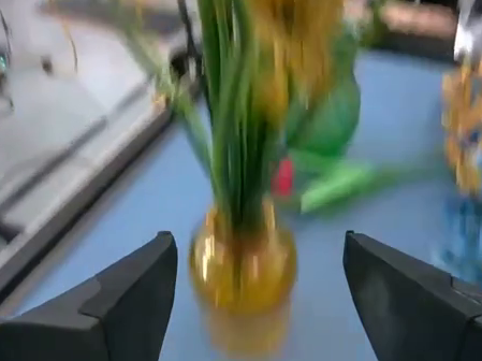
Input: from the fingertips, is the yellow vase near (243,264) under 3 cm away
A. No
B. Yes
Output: A
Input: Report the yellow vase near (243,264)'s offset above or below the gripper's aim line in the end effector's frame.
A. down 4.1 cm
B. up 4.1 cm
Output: A
